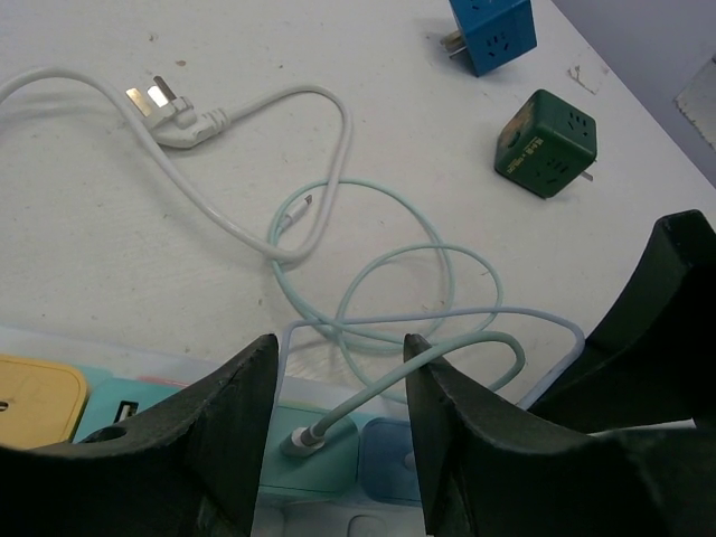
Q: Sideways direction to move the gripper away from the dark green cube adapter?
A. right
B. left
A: B
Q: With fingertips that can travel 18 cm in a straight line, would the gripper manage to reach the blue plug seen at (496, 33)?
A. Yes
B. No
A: B
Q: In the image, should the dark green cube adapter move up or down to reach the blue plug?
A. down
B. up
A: B
